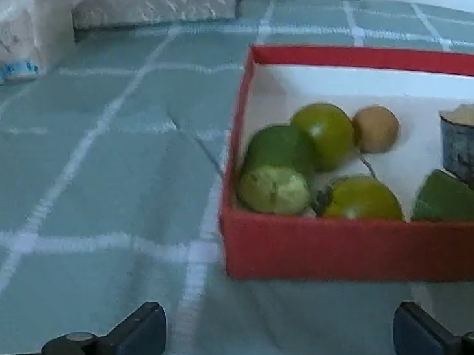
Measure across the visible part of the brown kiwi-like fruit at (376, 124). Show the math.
Actual size ~ 2.7 cm
Opposite edges: (374, 105), (381, 153)
Size in pixels = sqrt((381 - 374)**2 + (153 - 105)**2) = 49 px
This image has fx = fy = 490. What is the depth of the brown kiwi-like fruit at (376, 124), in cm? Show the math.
Depth = focal length * actual size / size in pixels = 490 * 2.7 / 49 = 27.0 cm
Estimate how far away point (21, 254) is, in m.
0.201
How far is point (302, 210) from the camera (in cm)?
21.7
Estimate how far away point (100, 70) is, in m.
0.382
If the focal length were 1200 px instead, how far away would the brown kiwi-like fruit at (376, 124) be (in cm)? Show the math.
Depth = focal length * actual size / size in pixels = 1200 * 2.7 / 49 = 66.1 cm
